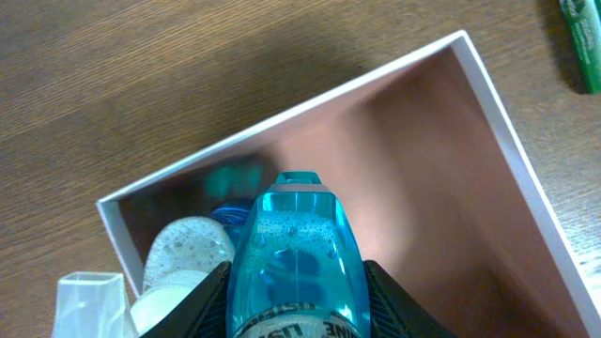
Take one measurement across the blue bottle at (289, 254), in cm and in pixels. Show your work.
True size ≈ 3.3 cm
Edges: (236, 254), (359, 254)
Apparent size = 359 - 236 = 123 px
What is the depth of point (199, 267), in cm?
13.2
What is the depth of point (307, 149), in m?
0.236
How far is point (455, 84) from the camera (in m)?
0.157
